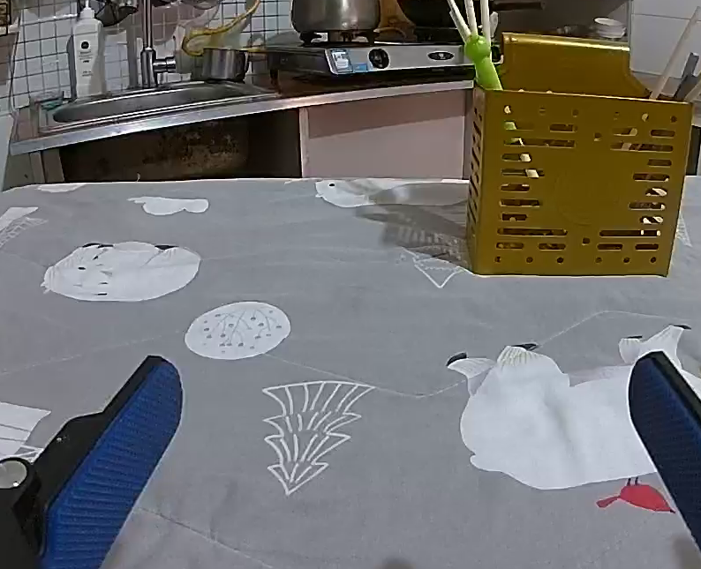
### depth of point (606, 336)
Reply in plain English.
The camera is separated from point (606, 336) by 29.7 centimeters.

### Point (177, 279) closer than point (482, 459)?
no

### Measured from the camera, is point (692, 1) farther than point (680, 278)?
yes

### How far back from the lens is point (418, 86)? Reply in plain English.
As far as I can tell, point (418, 86) is 126.9 centimeters from the camera.

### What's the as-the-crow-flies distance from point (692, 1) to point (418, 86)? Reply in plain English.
The straight-line distance between point (692, 1) and point (418, 86) is 123.9 centimeters.

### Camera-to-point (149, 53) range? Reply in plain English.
Point (149, 53) has a depth from the camera of 133.7 centimeters.

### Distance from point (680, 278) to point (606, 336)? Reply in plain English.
Point (606, 336) and point (680, 278) are 11.3 centimeters apart.

